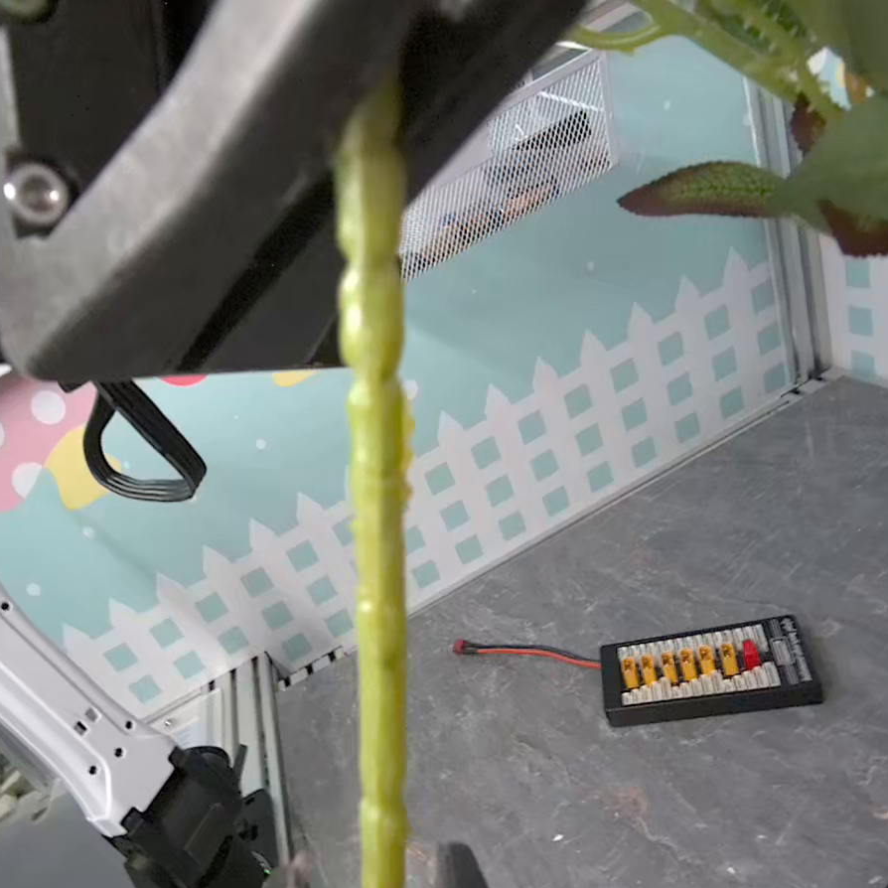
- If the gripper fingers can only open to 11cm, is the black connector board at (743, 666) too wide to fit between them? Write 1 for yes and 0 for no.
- 0
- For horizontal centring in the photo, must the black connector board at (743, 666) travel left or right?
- Left
